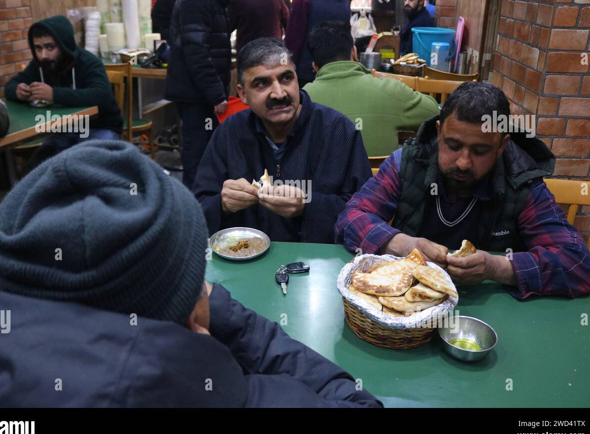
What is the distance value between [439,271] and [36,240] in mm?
1145

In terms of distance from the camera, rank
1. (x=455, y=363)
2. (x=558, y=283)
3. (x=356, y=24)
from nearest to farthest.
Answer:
(x=455, y=363) < (x=558, y=283) < (x=356, y=24)

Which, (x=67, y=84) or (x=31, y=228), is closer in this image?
(x=31, y=228)

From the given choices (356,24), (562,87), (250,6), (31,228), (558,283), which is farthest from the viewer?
(356,24)

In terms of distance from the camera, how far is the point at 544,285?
1667mm

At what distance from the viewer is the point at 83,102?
3.78 metres

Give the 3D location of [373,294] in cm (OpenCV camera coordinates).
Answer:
(23, 23, 144)

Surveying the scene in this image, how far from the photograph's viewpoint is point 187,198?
33.7 inches

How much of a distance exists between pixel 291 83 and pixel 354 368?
1532 millimetres

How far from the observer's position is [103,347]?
2.34 feet

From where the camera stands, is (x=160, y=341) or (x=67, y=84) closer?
(x=160, y=341)

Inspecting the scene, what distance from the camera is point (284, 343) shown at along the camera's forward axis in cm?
131

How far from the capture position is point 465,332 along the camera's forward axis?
4.90 feet

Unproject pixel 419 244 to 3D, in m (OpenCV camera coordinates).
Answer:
(0.44, 0.10, 1.72)

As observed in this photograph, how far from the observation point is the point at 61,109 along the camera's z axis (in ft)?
12.3

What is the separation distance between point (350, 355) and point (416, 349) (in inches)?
7.9

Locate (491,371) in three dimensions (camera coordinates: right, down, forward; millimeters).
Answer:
(542, 426, 1347)

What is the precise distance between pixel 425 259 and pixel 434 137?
0.62 meters

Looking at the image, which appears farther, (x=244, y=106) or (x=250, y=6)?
(x=250, y=6)

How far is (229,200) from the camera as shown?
2158mm

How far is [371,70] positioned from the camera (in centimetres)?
424

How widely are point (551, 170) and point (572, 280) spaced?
1.51 ft
